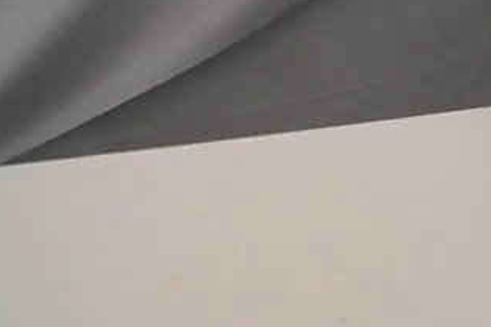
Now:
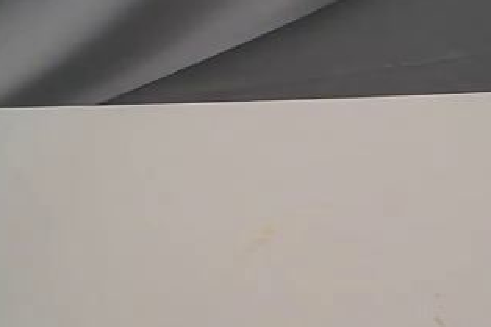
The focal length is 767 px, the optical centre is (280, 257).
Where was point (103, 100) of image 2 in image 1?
[3, 161]
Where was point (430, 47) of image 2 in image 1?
[327, 82]
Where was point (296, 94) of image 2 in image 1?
[202, 138]
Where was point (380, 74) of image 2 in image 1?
[282, 111]
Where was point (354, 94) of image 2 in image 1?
[259, 133]
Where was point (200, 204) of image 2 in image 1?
[107, 255]
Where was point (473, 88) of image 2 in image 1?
[372, 118]
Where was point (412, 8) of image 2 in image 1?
[305, 46]
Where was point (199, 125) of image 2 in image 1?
[101, 177]
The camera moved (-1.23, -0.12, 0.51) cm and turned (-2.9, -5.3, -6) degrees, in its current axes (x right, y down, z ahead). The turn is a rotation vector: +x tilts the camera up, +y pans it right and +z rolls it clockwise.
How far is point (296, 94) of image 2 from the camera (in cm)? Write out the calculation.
Same point in image 1: (202, 138)
Lens distortion: small
With the camera's turn undone = (202, 138) rotated by (2.9, 5.3, 6) degrees = (288, 95)
Disparity in x = 288 - 296 = -8 px, too small to triangulate
Estimated depth ≈ 120.4 cm
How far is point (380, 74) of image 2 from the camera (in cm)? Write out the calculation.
Same point in image 1: (282, 111)
Lens distortion: small
With the camera's turn undone = (282, 111) rotated by (2.9, 5.3, 6) degrees = (371, 74)
Disparity in x = 371 - 380 = -9 px, too small to triangulate
Estimated depth ≈ 118.0 cm
